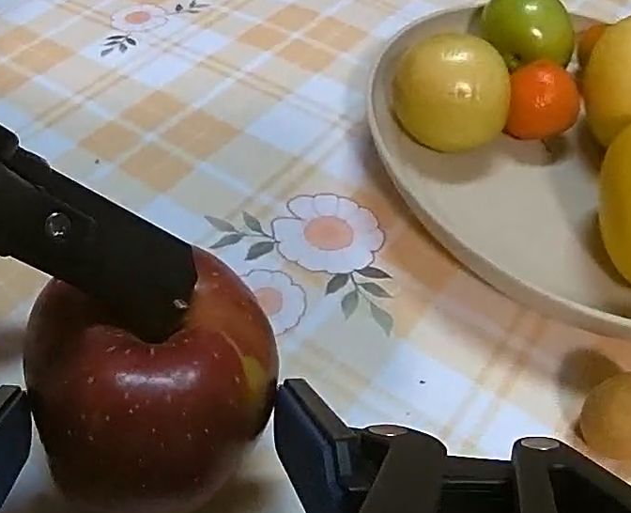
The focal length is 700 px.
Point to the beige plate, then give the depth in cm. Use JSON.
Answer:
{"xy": [494, 226], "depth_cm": 25.1}

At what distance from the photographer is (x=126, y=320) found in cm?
12.6

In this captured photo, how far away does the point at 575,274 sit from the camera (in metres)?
0.238

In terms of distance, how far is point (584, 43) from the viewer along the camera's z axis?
1.000 ft

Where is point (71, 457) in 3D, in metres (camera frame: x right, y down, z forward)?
(-0.044, 0.038, 0.122)

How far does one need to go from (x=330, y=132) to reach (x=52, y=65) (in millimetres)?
138

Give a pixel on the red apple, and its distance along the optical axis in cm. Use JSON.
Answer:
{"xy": [152, 392], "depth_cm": 12.2}

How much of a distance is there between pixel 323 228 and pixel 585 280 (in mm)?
97

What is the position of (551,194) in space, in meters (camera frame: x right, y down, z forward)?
(0.094, -0.023, 0.264)

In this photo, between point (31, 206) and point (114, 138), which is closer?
point (31, 206)

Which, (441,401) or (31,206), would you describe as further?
(441,401)

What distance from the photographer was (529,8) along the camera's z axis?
0.934ft

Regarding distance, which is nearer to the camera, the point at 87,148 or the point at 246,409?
the point at 246,409

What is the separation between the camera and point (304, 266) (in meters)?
0.236

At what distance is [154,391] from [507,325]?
0.139m

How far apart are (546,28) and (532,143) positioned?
5.1 centimetres

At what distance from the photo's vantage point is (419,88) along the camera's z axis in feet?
0.831

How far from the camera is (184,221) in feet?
0.806

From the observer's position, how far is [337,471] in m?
0.105
